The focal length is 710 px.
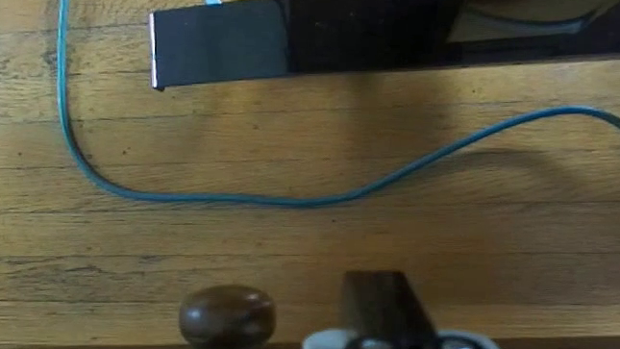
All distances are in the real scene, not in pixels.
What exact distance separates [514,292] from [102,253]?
1.474 feet

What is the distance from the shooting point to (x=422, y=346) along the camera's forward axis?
13.0 cm

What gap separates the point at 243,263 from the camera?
76.6 cm

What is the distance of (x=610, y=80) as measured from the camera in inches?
29.11

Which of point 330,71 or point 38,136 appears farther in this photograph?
point 38,136

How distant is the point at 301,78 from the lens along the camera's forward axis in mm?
767

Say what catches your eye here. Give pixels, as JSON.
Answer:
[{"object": "cable", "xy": [238, 200]}]

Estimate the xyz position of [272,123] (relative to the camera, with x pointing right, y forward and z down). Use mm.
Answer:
(-42, 769, -54)

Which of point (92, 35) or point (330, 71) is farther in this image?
point (92, 35)

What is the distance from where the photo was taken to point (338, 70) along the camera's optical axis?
2.123 ft

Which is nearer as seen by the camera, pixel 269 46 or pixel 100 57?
pixel 269 46

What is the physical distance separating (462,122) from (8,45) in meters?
0.523

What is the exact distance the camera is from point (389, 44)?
0.640 metres

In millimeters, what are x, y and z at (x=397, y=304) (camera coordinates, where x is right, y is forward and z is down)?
(18, 149, 27)

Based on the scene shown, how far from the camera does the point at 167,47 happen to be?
0.657 metres

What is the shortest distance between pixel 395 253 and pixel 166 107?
0.976 feet

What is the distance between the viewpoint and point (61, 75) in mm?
803

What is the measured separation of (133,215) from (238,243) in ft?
0.414
